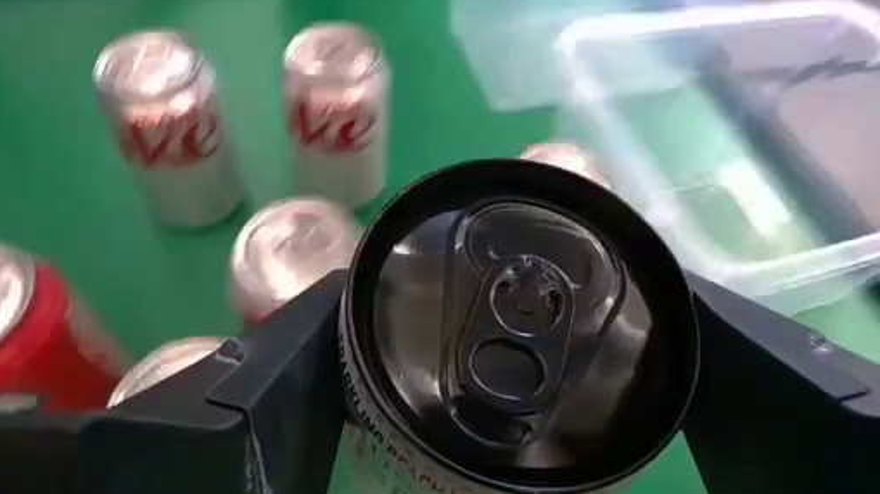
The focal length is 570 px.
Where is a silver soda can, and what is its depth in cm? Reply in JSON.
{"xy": [151, 75], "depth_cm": 30.4}
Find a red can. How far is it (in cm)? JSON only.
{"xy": [9, 341], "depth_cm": 21.4}
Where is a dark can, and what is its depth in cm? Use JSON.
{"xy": [521, 370], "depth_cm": 8.2}
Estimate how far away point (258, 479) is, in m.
0.06
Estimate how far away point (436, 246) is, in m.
0.10
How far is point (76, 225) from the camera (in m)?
0.38
